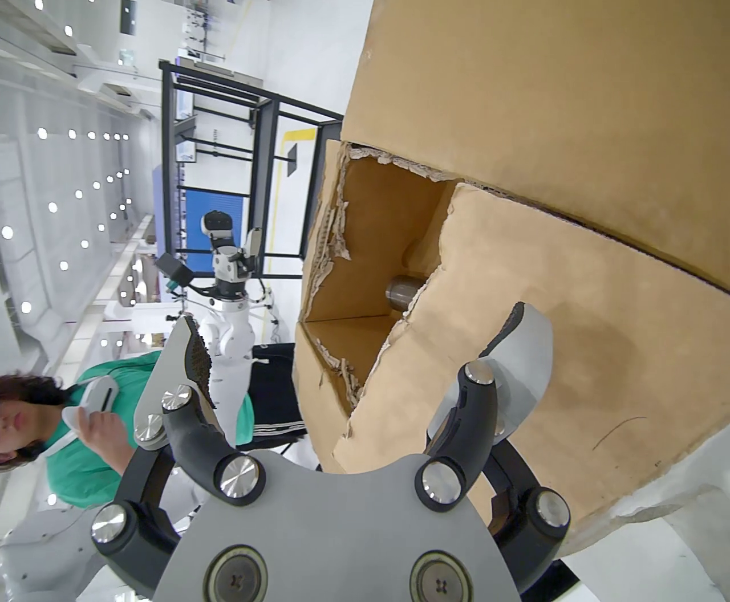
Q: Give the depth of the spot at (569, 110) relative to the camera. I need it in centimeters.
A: 11.0 cm.
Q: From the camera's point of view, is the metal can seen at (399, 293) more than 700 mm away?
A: No.
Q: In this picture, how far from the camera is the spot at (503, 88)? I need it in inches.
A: 5.2 in.
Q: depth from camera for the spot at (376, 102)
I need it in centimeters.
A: 22.1 cm.
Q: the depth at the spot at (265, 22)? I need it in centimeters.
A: 341.8 cm.
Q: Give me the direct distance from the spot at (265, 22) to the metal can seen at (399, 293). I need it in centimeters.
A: 474.2 cm.
